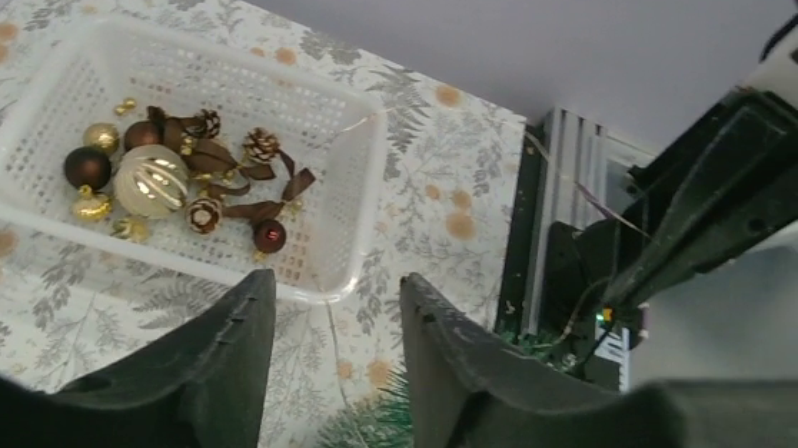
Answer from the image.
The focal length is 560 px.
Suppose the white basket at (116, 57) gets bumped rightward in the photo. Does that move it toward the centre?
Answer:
Yes.
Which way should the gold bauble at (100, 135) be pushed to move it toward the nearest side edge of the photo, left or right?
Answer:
Left.
